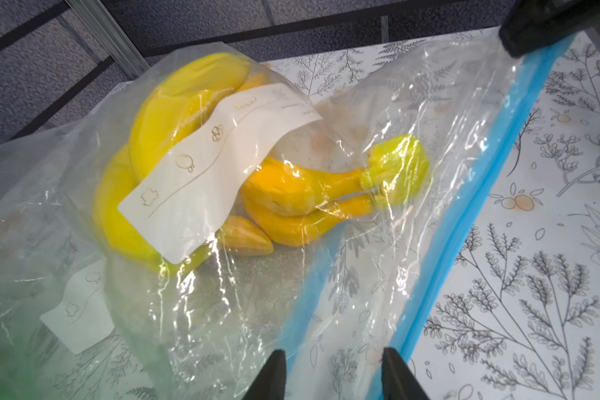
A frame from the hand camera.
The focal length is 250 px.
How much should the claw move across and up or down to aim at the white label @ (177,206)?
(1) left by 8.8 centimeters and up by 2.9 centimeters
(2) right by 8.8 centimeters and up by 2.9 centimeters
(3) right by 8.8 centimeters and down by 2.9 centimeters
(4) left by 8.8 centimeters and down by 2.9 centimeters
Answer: 1
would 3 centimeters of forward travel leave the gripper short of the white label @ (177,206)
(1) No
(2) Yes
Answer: 2
